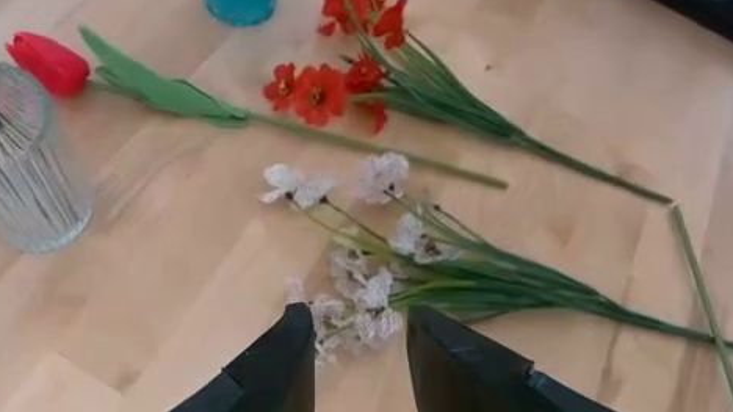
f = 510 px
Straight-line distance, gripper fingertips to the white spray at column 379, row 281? That's about 6.6 in.
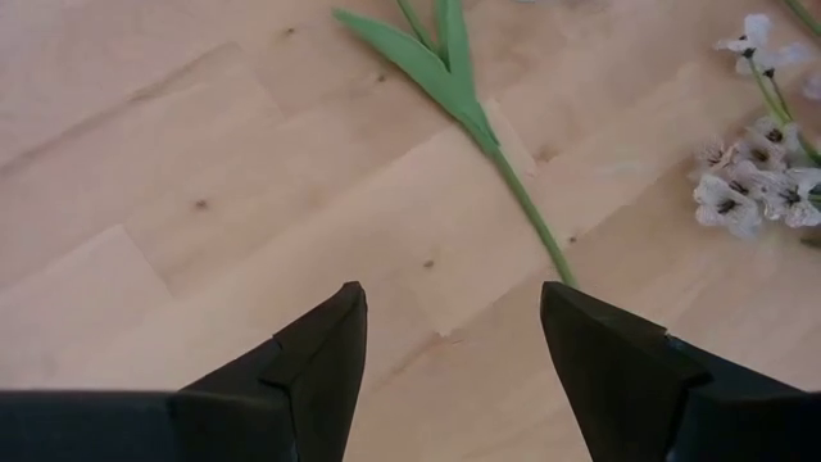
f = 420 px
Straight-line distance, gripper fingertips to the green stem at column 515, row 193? That's about 5.3 in.
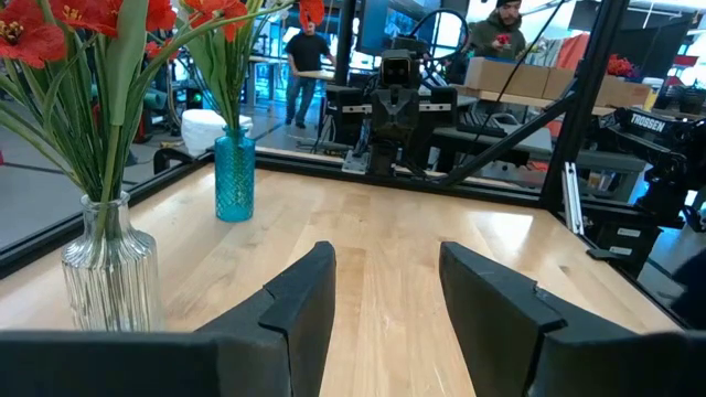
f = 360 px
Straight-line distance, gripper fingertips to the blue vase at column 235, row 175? That's about 17.0 in.
